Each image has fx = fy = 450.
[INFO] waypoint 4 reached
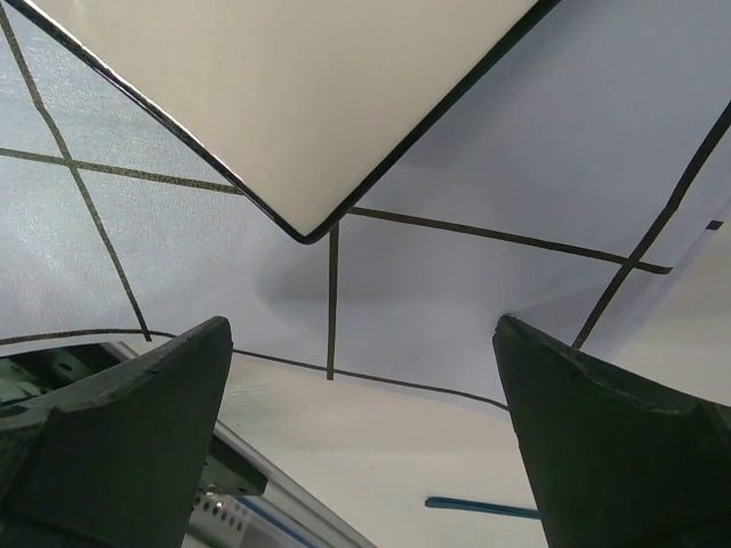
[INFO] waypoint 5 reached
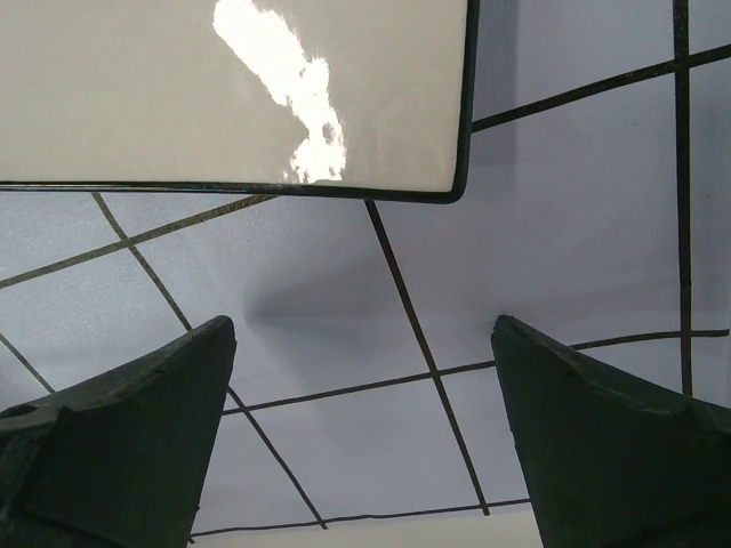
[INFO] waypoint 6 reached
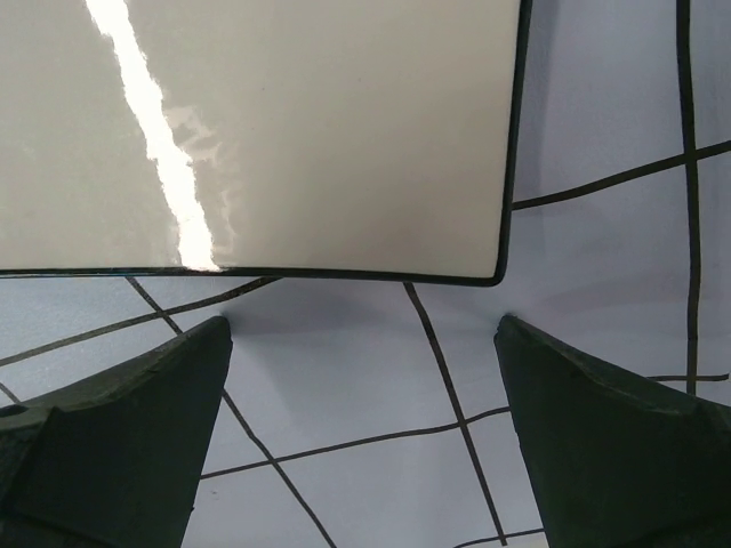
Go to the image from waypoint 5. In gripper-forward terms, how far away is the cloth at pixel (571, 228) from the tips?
1.3 cm
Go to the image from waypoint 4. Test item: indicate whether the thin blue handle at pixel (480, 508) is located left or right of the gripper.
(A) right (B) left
(A) right
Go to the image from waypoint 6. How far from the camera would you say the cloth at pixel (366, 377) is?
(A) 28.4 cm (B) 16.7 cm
(B) 16.7 cm
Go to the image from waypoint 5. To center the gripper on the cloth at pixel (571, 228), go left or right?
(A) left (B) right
(B) right
